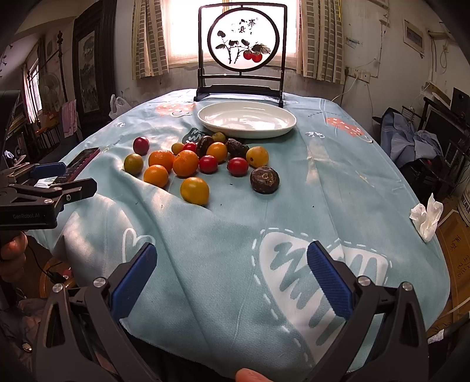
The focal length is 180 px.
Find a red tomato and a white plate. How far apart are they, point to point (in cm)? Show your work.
Red tomato: pixel (237, 166), depth: about 27.9 cm
White plate: pixel (248, 120), depth: about 47.4 cm
Difference across the image: about 16.4 cm
Depth difference = 47.4 - 27.9 = 19.5 cm
Total distance = sqrt(difference across the image^2 + depth difference^2) = sqrt(16.4^2 + 19.5^2) = 25.5 cm
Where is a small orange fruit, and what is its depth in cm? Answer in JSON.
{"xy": [155, 175], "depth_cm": 24.8}
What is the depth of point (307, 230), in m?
0.198
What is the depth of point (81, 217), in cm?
19.2
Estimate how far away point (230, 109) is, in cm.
51.7
